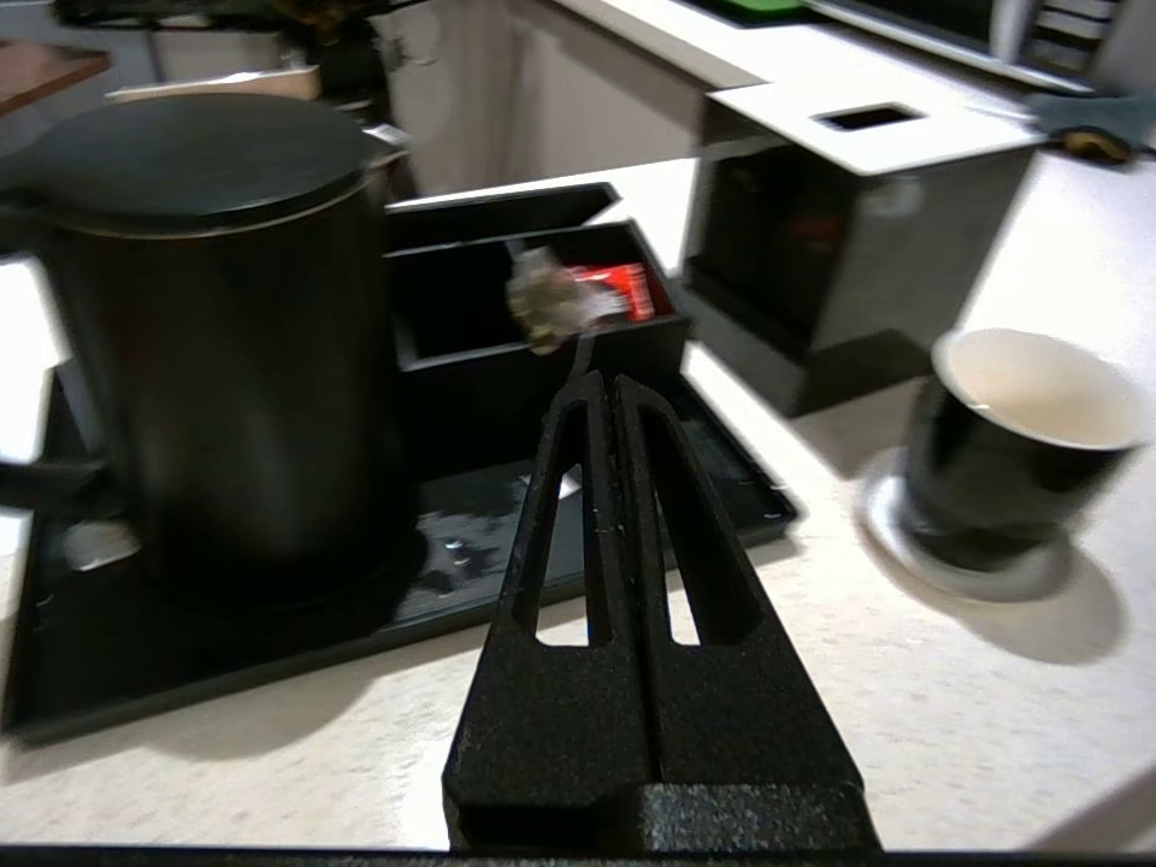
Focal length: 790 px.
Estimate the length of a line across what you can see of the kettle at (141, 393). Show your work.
Physical span: about 19.8 cm
Edges: (110, 105), (163, 587)
Span in the image = sqrt((163 - 110)^2 + (587 - 105)^2) = 485 px
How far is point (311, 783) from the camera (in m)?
0.298
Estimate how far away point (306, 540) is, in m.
0.342
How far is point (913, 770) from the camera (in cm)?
31.9
